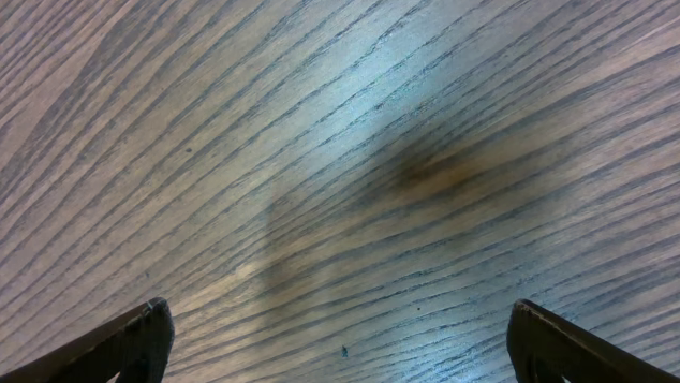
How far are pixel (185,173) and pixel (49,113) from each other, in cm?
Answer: 7.6 cm.
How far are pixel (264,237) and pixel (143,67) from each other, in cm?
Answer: 9.1 cm.
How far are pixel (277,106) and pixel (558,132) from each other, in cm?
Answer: 10.4 cm.
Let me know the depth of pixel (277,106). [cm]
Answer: 14.0 cm.
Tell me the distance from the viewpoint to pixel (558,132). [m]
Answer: 0.121 m.
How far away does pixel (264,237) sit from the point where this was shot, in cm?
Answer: 15.1 cm.
